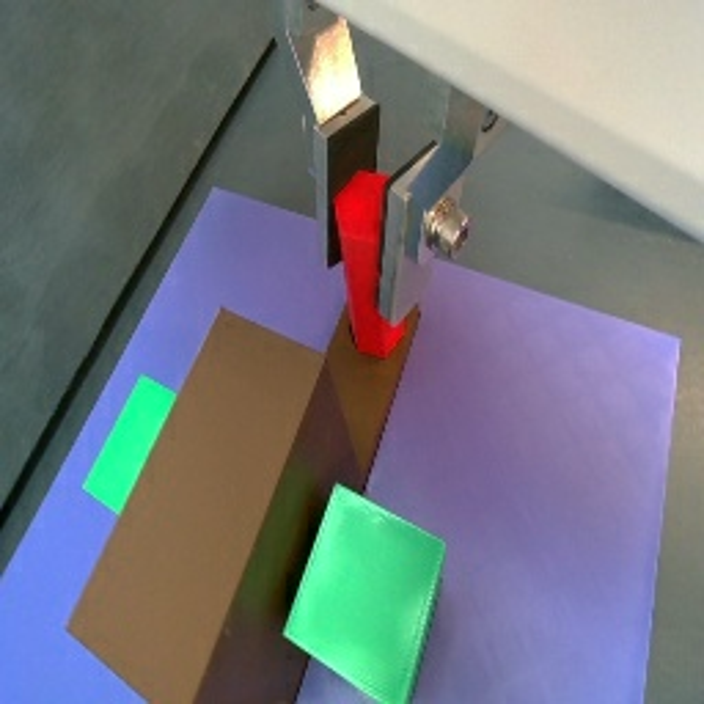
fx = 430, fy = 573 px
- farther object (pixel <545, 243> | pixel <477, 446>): pixel <545, 243>
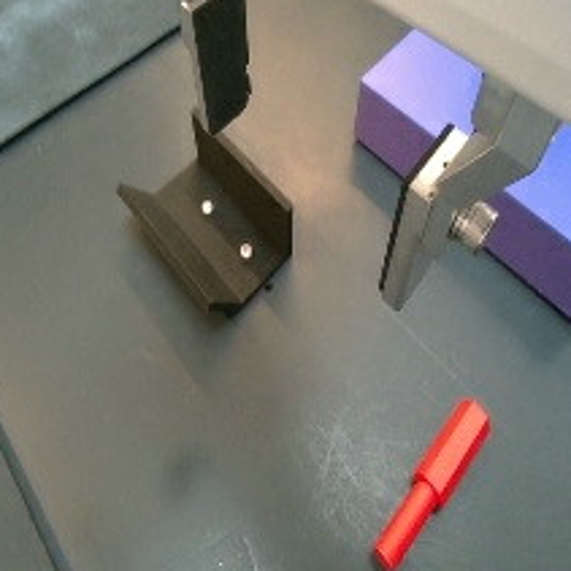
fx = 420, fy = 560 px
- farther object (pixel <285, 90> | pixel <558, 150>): pixel <285, 90>
